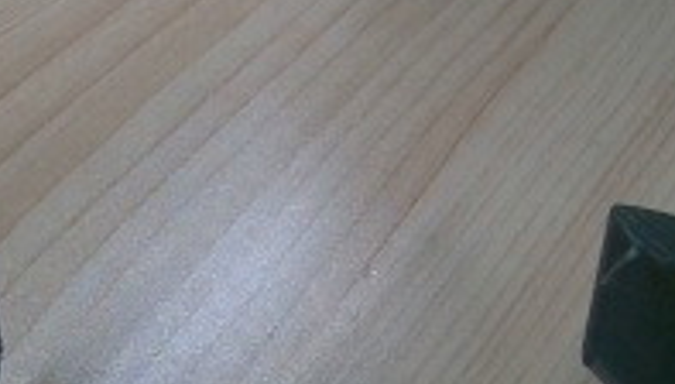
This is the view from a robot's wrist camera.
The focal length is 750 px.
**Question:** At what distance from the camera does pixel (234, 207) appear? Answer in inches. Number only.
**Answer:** 5

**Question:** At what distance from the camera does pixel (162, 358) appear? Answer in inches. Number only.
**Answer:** 5

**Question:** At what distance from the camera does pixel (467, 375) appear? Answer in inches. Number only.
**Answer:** 5

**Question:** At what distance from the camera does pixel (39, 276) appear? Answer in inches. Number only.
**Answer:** 5

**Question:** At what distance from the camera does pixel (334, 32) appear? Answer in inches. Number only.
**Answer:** 6

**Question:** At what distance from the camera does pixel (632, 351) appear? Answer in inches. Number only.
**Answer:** 4

